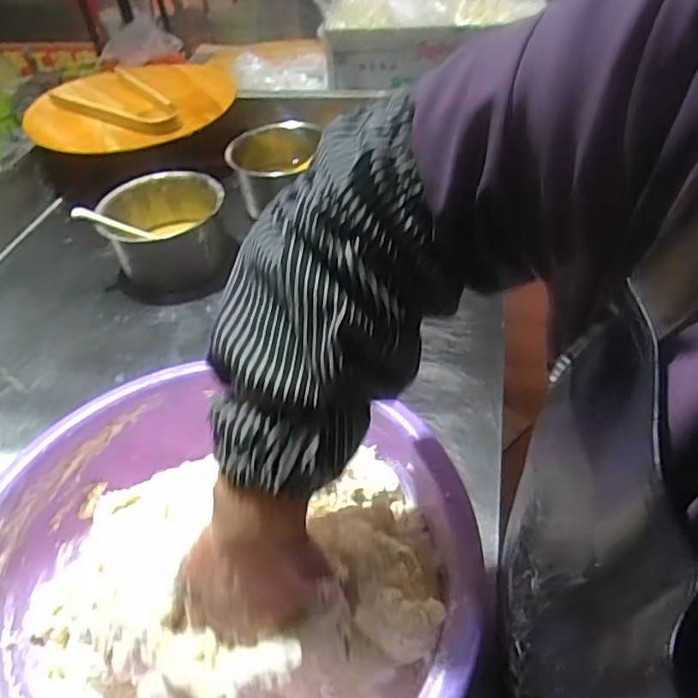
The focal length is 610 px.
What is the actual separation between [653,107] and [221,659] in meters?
0.360

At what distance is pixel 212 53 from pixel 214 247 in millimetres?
1032

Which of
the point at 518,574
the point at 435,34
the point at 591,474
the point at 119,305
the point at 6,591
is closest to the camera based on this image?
the point at 591,474

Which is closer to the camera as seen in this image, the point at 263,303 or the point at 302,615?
the point at 263,303

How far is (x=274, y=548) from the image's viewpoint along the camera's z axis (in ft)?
1.093

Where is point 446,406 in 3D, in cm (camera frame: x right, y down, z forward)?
(10.4, 6.1, 65.6)

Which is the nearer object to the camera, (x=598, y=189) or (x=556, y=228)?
(x=598, y=189)

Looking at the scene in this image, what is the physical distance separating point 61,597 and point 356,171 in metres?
0.395

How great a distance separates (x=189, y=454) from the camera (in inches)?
23.04

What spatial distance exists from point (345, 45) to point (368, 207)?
32.79 inches

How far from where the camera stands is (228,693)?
0.351 meters

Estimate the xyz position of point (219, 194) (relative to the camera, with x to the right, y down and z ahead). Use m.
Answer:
(-0.179, -0.214, 0.844)

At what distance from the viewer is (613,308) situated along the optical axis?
25.6 centimetres

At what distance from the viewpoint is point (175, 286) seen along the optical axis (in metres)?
0.879

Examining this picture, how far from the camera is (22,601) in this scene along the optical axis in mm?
468

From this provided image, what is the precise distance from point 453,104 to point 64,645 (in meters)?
0.464

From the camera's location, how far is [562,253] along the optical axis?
0.903 ft

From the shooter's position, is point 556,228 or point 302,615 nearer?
point 556,228

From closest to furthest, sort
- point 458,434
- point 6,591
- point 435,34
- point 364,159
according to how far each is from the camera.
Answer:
point 364,159
point 6,591
point 458,434
point 435,34

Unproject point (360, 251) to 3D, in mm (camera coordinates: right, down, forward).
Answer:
(6, -48, 301)

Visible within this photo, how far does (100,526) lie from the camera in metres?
0.456

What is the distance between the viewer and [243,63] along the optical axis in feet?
3.709
